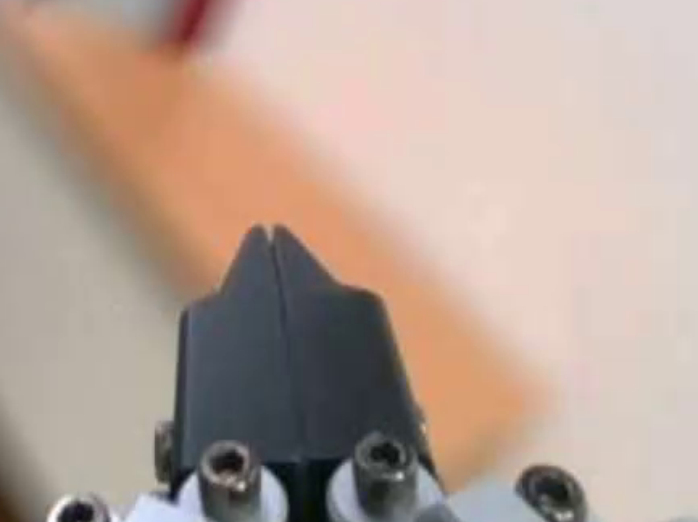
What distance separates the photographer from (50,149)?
19.58 inches

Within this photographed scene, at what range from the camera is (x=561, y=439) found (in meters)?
0.732

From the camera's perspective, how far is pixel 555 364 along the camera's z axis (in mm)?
733

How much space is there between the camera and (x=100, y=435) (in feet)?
1.615

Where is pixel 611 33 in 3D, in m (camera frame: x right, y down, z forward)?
(0.217, -0.146, 0.703)

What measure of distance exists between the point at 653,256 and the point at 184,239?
0.420 meters

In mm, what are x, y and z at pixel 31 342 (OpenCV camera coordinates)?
(-217, 42, 513)

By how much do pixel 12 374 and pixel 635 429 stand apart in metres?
0.506

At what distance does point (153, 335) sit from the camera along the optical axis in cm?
46.8

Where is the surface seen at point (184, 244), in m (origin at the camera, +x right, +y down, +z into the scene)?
(-0.098, -0.008, 0.456)

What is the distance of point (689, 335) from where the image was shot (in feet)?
2.264

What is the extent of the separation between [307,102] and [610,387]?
13.73 inches

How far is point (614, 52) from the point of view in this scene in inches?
27.66

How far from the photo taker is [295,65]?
83.0cm

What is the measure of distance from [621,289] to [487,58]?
7.47 inches

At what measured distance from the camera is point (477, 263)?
757 mm
